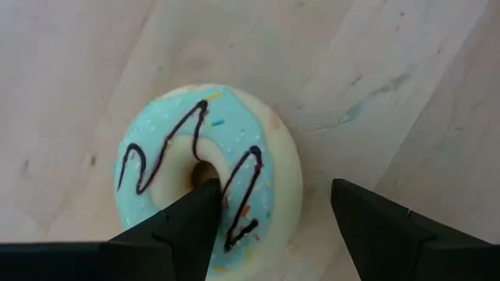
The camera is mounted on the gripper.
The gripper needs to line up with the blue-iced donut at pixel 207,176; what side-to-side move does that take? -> left by 2.9 cm
